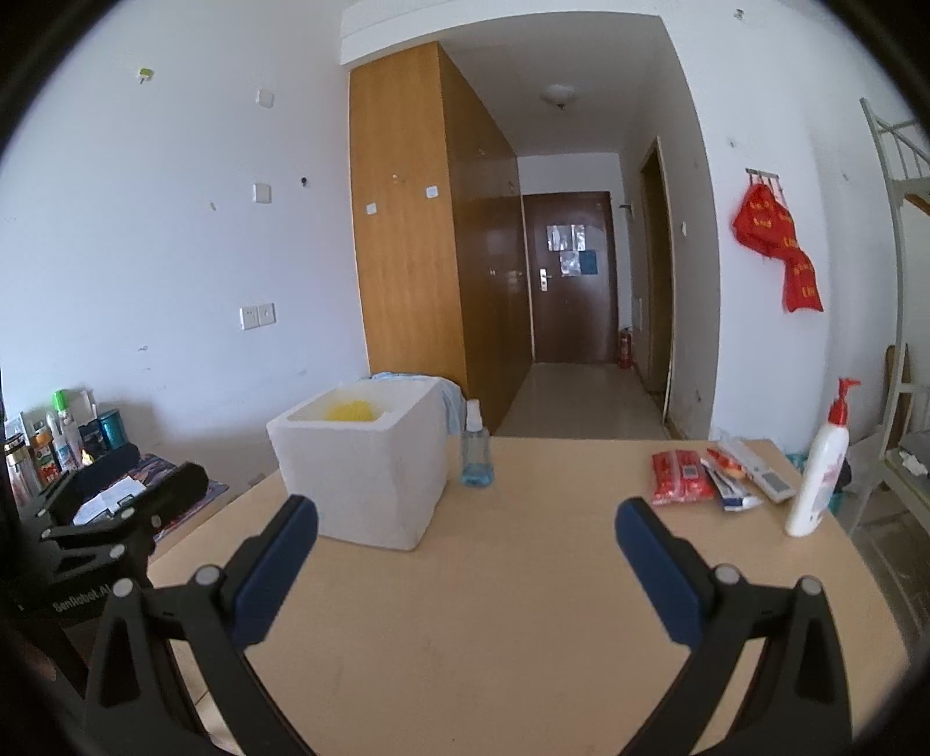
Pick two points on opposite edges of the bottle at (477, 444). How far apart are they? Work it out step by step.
Physical size ≈ 12.6 cm
Edges: (477, 400), (477, 487)
Size in pixels = 487 - 400 = 87 px
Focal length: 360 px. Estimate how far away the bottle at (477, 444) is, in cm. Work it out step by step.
Depth = focal length * physical size / size in pixels = 360 * 12.6 / 87 = 52.1 cm
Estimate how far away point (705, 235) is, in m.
1.298
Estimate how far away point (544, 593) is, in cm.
30.2
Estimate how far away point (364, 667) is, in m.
0.229
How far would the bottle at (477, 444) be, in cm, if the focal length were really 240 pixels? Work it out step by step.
Depth = focal length * physical size / size in pixels = 240 * 12.6 / 87 = 34.8 cm
